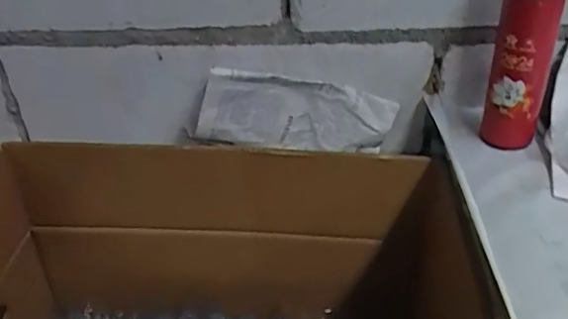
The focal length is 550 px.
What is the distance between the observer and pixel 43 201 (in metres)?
0.80

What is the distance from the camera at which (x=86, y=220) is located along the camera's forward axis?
0.82 meters

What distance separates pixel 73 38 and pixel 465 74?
55.2cm

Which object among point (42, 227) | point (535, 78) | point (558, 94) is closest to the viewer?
point (535, 78)

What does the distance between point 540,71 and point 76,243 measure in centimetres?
69.5

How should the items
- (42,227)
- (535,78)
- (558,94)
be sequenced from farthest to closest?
(42,227)
(558,94)
(535,78)

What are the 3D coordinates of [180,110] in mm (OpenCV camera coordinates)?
(-163, -77, 869)

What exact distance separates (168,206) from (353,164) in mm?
276

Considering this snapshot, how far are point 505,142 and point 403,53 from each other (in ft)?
0.62

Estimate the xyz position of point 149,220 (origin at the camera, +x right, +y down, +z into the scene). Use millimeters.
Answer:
(-200, 91, 824)

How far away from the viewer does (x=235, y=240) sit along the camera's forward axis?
846mm

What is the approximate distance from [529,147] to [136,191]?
540 mm

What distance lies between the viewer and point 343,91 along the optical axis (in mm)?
818

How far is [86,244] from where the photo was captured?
0.85 meters

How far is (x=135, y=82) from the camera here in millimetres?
803

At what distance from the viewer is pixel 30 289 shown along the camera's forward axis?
89.5 cm

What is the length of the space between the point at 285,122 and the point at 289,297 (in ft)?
0.97

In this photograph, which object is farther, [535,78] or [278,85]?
[278,85]

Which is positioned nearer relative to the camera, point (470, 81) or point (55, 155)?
point (55, 155)

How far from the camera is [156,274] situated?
0.88 meters

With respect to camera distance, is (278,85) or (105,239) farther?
(105,239)

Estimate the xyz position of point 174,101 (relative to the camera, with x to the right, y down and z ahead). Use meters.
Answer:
(-0.168, -0.089, 0.850)

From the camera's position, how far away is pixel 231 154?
0.73 metres
